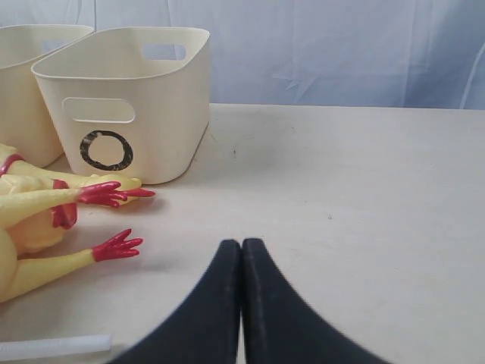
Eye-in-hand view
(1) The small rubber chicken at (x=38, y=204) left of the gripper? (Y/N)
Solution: Y.
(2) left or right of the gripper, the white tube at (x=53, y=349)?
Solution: Left.
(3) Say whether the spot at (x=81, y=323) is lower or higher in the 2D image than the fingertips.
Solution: Lower.
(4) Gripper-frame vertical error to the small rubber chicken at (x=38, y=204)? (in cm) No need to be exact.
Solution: Down by 7cm.
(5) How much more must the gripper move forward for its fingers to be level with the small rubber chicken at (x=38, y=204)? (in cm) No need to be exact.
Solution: About 19cm.
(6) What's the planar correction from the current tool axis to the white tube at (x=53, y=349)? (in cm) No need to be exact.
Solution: Left by 14cm; down by 15cm.
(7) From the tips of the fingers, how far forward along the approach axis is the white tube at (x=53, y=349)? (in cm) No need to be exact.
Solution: About 12cm.
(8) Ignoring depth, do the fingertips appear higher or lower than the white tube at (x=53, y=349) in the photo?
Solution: Higher.
